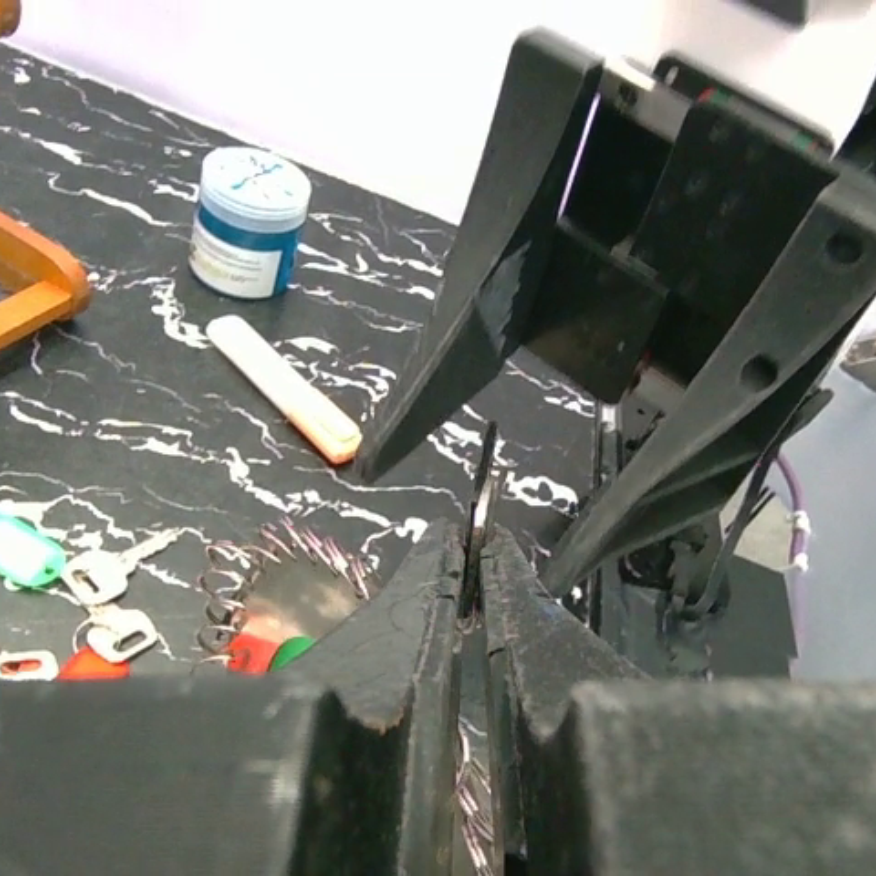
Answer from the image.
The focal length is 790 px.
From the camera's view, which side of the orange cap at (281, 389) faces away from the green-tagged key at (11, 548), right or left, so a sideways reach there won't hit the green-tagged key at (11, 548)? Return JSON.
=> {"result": "right"}
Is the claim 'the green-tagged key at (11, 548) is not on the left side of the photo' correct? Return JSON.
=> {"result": "no"}
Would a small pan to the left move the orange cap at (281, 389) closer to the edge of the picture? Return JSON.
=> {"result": "no"}
